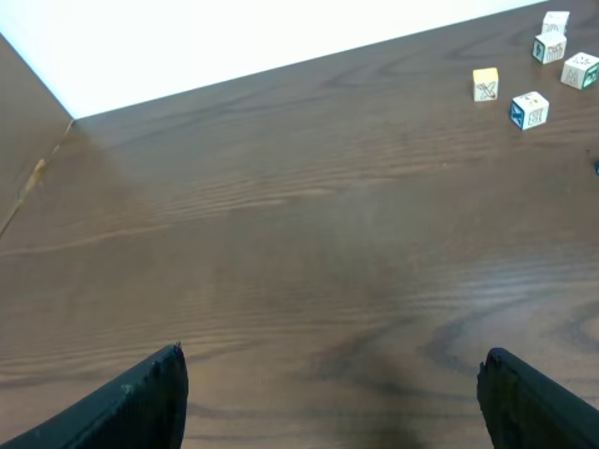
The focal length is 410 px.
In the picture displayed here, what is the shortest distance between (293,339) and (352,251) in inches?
4.38

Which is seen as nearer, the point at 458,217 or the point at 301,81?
the point at 458,217

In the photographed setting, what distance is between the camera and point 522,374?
0.242 ft

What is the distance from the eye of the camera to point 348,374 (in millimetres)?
349

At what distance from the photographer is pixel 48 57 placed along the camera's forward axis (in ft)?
2.412

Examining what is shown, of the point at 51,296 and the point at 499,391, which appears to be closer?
the point at 499,391

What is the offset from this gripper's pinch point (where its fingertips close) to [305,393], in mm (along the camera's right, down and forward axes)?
(-2, 112, 256)

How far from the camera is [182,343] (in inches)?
16.63

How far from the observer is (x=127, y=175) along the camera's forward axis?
0.654m

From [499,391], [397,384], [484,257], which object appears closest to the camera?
[499,391]

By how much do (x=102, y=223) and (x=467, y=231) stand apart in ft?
1.591

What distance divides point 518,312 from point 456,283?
0.193ft

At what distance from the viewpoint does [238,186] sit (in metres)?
0.557

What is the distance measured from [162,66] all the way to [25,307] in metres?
0.453

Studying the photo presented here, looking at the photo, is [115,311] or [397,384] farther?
[115,311]

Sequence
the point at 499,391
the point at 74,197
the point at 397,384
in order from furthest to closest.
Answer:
1. the point at 74,197
2. the point at 397,384
3. the point at 499,391

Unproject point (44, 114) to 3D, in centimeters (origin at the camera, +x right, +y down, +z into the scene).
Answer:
(-45.4, -19.7, 76.0)

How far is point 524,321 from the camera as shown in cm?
33.0

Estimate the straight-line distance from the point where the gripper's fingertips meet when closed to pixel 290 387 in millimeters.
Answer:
285

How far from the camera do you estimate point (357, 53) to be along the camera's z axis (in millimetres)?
695

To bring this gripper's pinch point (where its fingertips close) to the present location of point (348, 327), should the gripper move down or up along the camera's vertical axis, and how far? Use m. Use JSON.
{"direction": "down", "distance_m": 0.062}

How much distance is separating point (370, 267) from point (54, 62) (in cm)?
68.1

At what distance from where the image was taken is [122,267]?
523 mm

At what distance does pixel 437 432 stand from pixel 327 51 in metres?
0.626

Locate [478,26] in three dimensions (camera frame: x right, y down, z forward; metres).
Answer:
(0.294, -0.325, 0.639)

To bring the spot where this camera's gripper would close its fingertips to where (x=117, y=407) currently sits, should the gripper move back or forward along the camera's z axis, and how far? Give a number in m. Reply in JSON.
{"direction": "back", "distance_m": 0.025}

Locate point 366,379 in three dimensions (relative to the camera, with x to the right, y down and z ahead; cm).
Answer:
(5.7, 13.2, 34.1)
